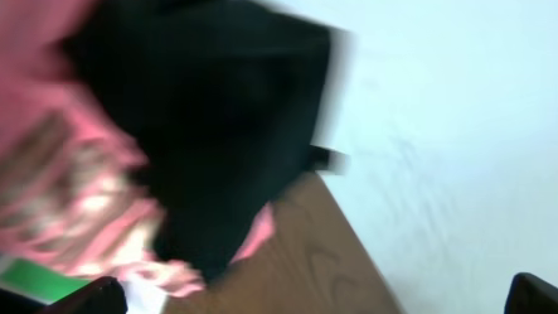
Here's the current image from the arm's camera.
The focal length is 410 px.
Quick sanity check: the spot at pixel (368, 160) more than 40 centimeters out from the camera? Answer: yes
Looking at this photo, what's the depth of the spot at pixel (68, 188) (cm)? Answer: 21.3
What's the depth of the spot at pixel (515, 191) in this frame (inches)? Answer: 19.4
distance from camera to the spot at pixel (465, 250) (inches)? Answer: 24.6
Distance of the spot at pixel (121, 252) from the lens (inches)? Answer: 9.5
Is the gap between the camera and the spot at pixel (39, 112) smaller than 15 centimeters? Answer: no
